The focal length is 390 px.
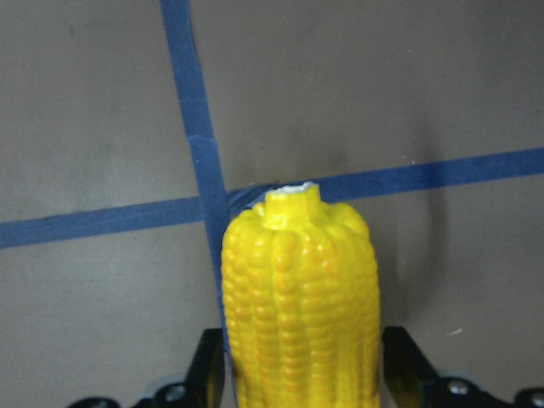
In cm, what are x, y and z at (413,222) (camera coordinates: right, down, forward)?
(5.4, 0.7, 15.2)

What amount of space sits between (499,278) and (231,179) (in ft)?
0.374

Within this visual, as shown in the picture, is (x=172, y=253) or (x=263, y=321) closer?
(x=263, y=321)

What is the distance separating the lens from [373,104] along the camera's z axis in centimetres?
14.1

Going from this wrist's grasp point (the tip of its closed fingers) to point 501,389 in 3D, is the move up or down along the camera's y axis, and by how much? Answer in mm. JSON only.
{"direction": "down", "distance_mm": 23}

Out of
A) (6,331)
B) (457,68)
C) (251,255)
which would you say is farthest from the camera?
(6,331)

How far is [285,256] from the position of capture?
11.4cm

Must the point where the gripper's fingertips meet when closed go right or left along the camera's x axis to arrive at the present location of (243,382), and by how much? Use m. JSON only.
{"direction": "left", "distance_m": 0.022}

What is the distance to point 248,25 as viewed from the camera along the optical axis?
13.4cm

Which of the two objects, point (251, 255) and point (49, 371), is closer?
point (251, 255)

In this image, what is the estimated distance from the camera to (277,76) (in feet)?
0.454

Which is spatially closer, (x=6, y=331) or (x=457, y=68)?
(x=457, y=68)

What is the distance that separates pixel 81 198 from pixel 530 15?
0.567 feet

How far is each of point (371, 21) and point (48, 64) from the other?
11.2 centimetres

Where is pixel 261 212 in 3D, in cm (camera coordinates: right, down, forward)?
(-0.4, 0.2, 12.8)

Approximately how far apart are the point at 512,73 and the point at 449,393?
110mm

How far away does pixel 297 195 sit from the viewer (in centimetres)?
11.9

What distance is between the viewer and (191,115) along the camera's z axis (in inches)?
5.55

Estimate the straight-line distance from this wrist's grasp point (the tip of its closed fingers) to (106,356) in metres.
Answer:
0.082

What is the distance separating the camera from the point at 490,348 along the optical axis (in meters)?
0.166

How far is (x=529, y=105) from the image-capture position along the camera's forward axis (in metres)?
0.142

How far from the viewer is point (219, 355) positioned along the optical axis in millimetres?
130

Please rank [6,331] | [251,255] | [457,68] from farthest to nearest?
1. [6,331]
2. [457,68]
3. [251,255]

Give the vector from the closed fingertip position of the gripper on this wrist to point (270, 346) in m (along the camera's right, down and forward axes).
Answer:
(-0.013, -0.015, -0.042)

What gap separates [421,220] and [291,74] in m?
0.074

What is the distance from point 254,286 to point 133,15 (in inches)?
3.88

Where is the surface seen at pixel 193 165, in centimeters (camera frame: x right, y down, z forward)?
(-2.9, -1.5, 14.5)
